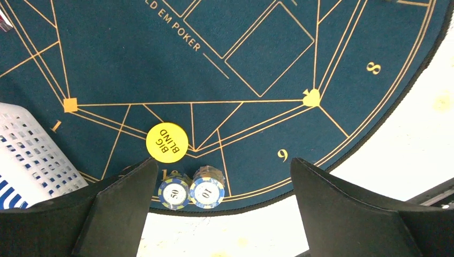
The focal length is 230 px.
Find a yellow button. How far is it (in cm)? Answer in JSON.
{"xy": [166, 142], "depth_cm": 27.8}
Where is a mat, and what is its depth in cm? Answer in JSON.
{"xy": [257, 53], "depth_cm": 26.4}
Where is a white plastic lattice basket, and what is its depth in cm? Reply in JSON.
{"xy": [32, 150], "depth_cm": 23.0}
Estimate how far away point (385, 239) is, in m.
0.061
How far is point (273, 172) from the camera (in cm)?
29.8
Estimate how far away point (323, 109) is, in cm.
28.1
